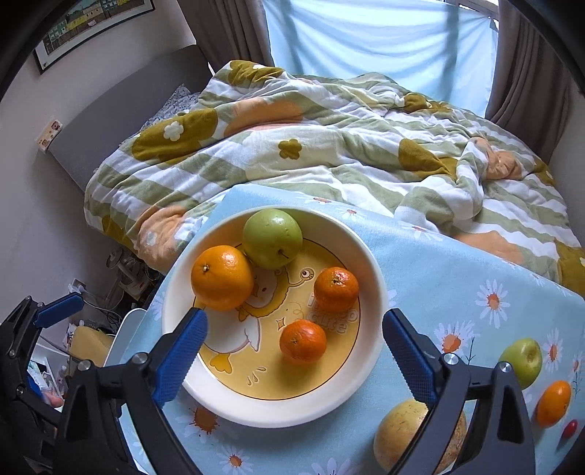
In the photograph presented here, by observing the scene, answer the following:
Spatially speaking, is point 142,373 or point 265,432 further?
point 265,432

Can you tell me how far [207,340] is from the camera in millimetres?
192

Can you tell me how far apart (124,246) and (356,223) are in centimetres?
116.4

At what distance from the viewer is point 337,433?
13.9 centimetres

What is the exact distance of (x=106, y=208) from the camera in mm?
626

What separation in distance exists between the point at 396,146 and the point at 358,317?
20.05 inches

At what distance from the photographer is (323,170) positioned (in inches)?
21.68

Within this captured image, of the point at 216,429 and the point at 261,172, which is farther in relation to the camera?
the point at 261,172

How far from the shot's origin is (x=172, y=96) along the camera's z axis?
90.5cm

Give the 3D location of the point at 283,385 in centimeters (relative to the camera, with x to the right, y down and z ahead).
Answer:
(-0.8, 11.3, 16.3)

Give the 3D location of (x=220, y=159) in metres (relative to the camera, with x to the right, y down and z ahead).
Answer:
(-0.209, -0.260, 0.585)

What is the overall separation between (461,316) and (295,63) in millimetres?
1530

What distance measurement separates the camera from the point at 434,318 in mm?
175

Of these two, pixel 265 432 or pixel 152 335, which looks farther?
pixel 152 335

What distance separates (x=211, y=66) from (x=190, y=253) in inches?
59.53

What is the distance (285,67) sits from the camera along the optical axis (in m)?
1.094

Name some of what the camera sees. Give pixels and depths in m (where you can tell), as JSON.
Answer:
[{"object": "small tangerine", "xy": [302, 341], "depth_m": 0.153}, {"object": "tablecloth", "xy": [439, 262], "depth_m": 0.201}, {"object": "green apple", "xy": [272, 237], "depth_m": 0.188}, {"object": "yellow pear", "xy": [398, 430]}, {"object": "bowl", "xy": [369, 262], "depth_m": 0.178}]

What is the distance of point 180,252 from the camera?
513 mm
